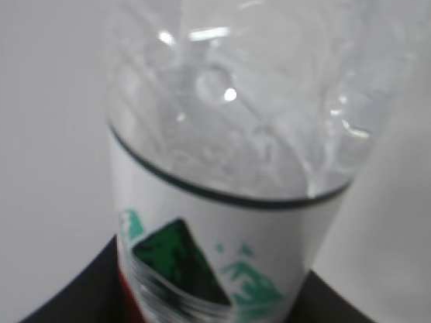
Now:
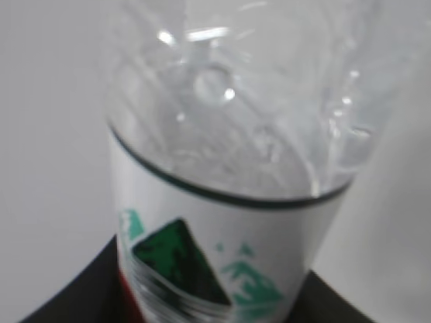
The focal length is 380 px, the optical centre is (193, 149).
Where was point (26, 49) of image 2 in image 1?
[19, 36]
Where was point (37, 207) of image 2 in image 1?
[27, 196]
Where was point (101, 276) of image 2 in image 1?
on the gripper
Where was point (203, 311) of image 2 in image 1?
moved
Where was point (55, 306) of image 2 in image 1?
on the gripper
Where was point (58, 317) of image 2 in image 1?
on the gripper
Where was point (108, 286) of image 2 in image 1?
on the gripper
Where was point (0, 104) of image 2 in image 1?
out of view
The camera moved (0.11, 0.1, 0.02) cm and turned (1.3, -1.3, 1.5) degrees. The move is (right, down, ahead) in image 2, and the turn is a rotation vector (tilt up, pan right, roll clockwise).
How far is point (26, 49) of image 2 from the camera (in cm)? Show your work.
In image 1: (19, 36)
Lens distortion: small
With the camera's turn undone = (19, 36) rotated by (-1.3, 1.3, -1.5) degrees = (28, 51)
Disparity in x = 28 - 26 = 2 px, too small to triangulate
Depth by eye ≈ 34.7 cm
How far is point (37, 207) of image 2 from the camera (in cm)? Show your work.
In image 1: (27, 196)
Lens distortion: small
With the camera's turn undone = (27, 196) rotated by (-1.3, 1.3, -1.5) degrees = (38, 208)
Disparity in x = 38 - 37 = 1 px, too small to triangulate
Depth by eye ≈ 31.0 cm
